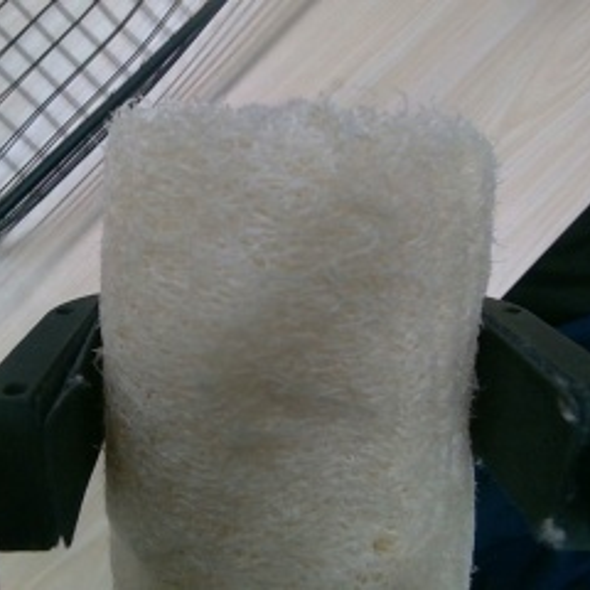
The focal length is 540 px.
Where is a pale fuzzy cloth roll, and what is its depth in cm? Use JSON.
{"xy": [298, 222], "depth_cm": 6.7}
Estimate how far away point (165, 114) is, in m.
0.068
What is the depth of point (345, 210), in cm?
6.7
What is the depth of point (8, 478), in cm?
6.7
